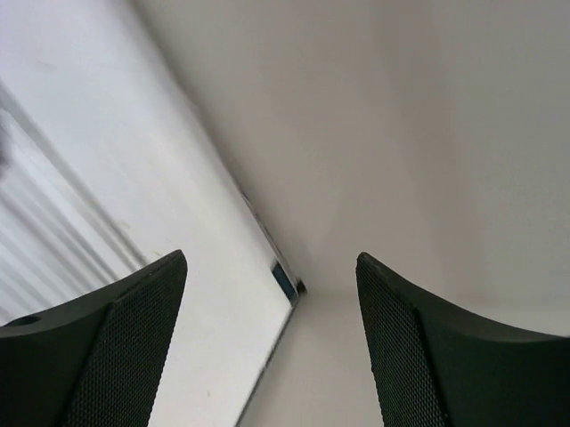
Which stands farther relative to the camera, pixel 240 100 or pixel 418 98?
pixel 240 100

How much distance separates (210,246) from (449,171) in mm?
390

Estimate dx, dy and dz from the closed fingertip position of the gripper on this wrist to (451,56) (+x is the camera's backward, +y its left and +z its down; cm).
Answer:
(-23.4, -19.0, -19.7)

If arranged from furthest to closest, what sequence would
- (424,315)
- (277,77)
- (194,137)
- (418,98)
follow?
(194,137) > (277,77) > (418,98) > (424,315)

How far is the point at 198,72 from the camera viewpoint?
0.536 metres

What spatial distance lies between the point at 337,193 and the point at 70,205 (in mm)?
391

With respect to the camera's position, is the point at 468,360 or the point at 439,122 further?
the point at 439,122

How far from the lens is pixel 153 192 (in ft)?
1.688

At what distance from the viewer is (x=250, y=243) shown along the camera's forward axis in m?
0.680

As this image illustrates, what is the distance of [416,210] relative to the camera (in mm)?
552

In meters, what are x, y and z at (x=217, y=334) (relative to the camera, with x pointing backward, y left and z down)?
(-0.590, 0.114, 0.195)

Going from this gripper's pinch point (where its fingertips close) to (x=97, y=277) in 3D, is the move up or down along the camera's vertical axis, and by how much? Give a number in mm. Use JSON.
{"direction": "down", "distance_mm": 58}

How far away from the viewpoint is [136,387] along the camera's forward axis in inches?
3.87

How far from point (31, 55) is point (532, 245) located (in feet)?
2.313

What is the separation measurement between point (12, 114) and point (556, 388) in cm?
49.3

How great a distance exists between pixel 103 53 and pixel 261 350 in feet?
1.840

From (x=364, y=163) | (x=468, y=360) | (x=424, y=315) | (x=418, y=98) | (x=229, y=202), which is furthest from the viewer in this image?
(x=229, y=202)

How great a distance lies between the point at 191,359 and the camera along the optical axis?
54.1cm

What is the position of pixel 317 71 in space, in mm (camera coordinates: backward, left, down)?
(-458, -42, -194)

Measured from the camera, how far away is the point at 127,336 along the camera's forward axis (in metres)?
0.092

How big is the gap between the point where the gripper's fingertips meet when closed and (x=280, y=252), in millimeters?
617

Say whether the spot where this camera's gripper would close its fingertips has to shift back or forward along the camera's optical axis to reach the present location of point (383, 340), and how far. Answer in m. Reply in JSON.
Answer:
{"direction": "back", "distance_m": 0.044}

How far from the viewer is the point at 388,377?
10.0 cm

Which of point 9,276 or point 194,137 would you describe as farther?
point 194,137

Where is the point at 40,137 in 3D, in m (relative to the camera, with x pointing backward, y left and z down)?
(-0.399, 0.283, -0.094)

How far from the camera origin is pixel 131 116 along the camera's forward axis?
19.60 inches

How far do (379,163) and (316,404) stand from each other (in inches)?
16.35
